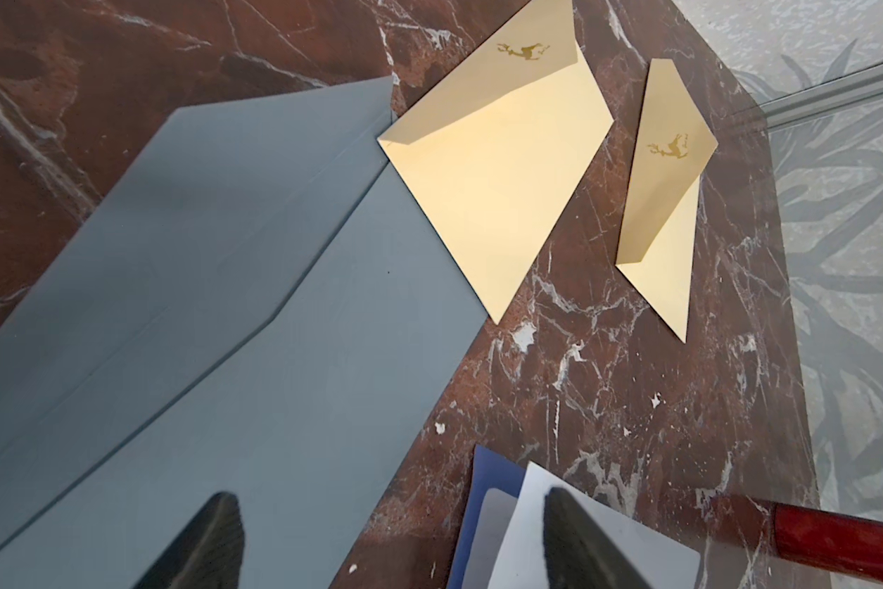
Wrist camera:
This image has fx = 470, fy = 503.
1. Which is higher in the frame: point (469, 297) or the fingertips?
point (469, 297)
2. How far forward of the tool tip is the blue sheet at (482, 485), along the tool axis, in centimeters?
9.3 cm
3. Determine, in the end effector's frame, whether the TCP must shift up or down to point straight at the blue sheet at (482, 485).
down
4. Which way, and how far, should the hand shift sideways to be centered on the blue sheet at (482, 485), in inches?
1.7 in right
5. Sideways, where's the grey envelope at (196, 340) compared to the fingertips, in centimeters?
6.6 cm left
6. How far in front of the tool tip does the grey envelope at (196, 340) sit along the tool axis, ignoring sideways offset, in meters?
0.066 m
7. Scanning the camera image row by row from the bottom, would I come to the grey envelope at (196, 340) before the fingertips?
no
